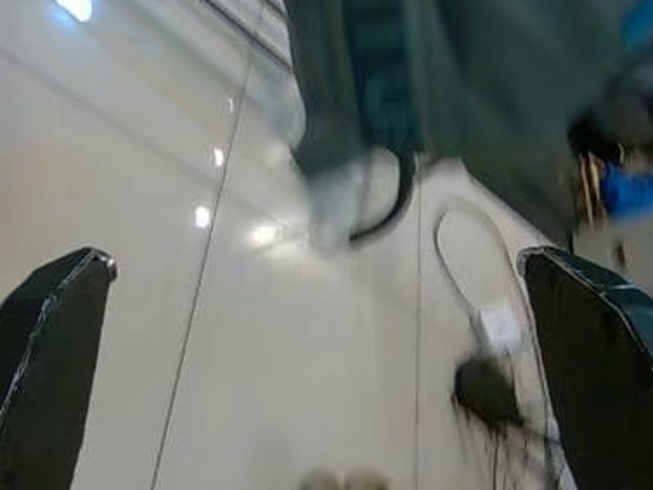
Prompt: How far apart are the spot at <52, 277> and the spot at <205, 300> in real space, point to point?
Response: about 37.9 in

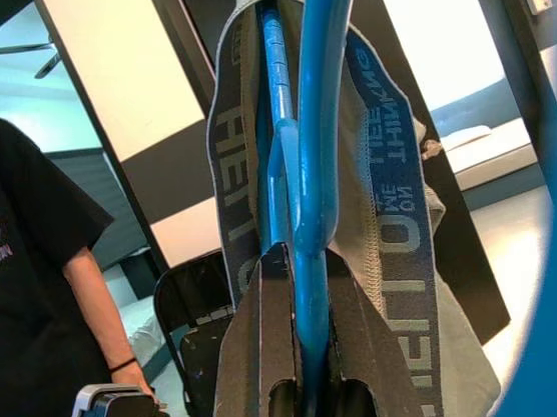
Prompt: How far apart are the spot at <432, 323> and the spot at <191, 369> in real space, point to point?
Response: about 44.3 in

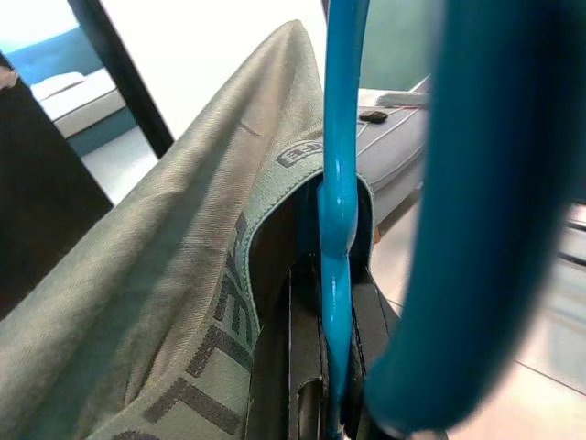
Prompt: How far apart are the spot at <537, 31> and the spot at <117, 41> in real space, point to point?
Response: about 42.5 in

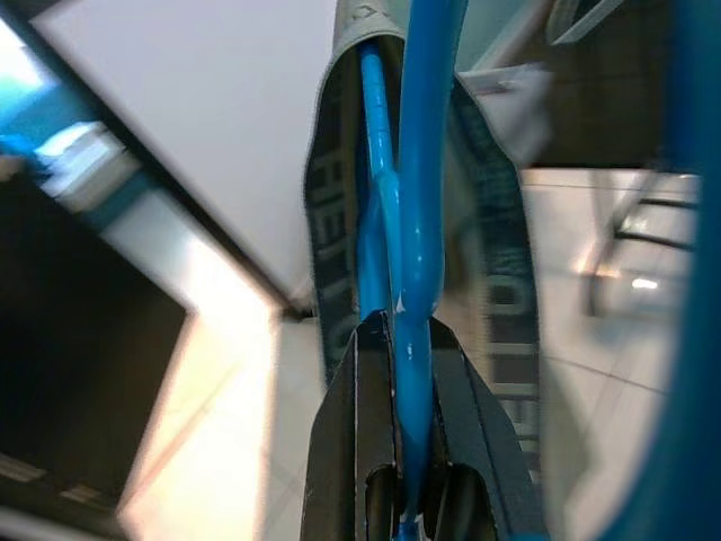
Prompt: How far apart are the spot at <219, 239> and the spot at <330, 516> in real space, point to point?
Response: about 46.0 in

